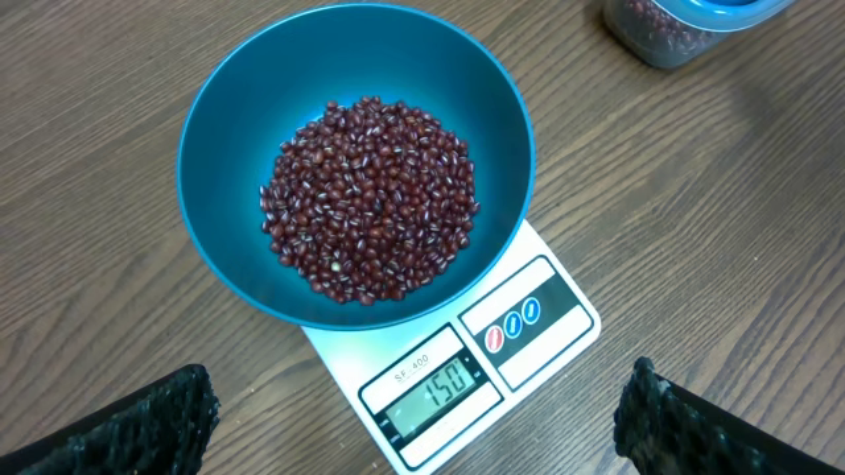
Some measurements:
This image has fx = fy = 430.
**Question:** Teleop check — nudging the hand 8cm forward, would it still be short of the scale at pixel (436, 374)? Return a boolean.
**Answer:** True

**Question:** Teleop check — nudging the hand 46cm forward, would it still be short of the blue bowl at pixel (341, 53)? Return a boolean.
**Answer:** False

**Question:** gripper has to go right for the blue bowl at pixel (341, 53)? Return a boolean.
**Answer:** False

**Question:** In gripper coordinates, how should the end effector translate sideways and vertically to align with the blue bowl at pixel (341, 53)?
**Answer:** Left 4.7cm, up 6.0cm

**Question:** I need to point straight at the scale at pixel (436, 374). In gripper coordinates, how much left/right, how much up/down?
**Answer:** Right 0.8cm, down 11.2cm

